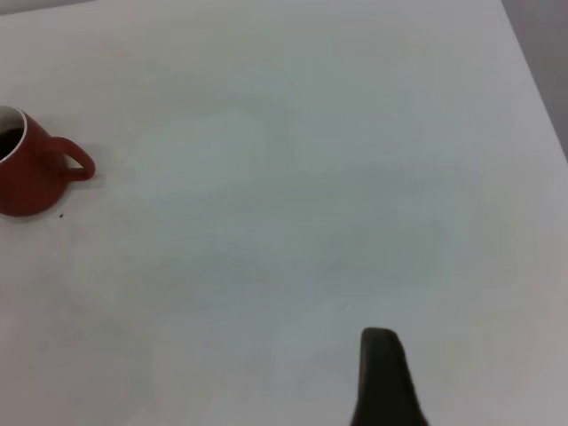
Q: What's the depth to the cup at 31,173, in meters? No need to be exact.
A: 0.51 meters from the camera.
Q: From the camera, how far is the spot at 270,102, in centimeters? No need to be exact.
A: The spot at 270,102 sits about 60 centimeters away.
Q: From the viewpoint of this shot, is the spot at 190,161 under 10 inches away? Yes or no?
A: no
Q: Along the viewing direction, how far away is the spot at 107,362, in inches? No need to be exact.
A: Maybe 19 inches.
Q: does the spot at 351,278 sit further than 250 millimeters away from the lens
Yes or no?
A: yes
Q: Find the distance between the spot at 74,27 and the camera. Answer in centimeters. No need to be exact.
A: That's 69 centimeters.
